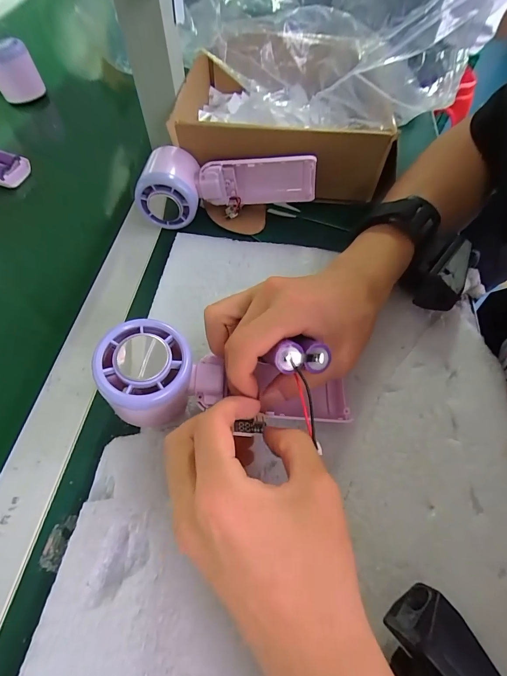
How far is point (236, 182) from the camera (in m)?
0.28
